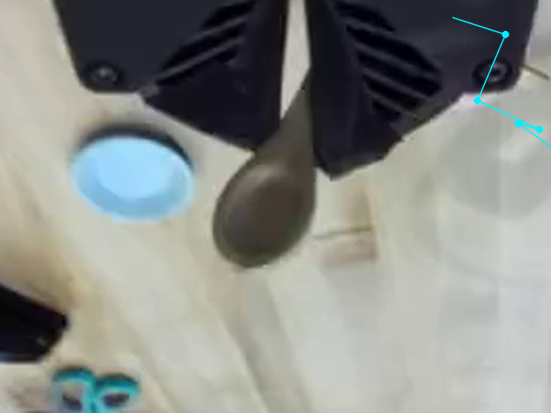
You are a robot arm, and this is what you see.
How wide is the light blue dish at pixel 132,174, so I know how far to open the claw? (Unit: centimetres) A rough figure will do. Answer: ~8cm
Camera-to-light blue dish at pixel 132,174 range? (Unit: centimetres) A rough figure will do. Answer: ~50cm
